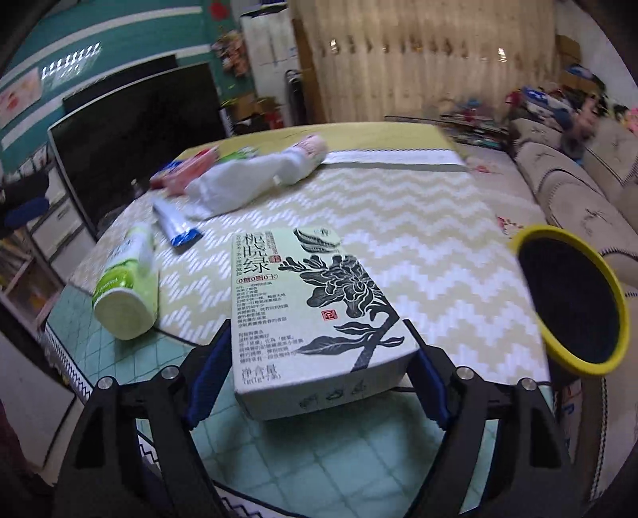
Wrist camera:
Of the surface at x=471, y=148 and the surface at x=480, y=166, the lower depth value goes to the surface at x=480, y=166.
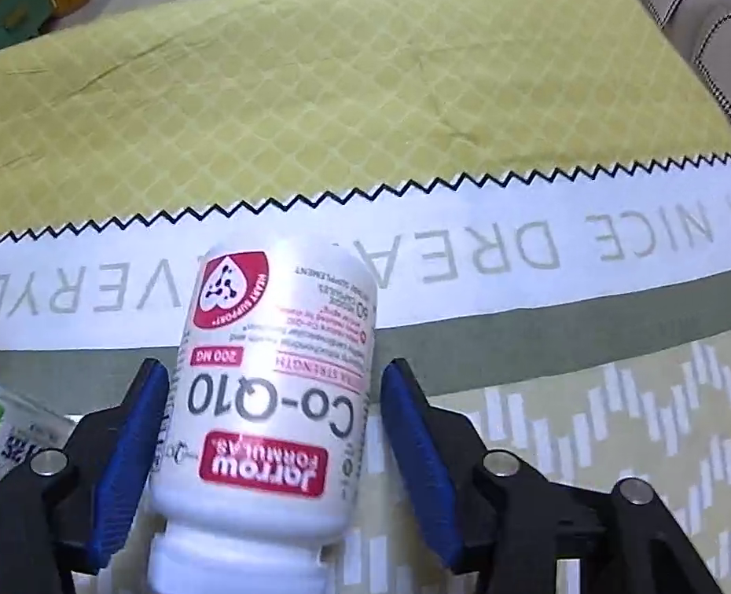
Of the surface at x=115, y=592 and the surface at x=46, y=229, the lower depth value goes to the surface at x=115, y=592.
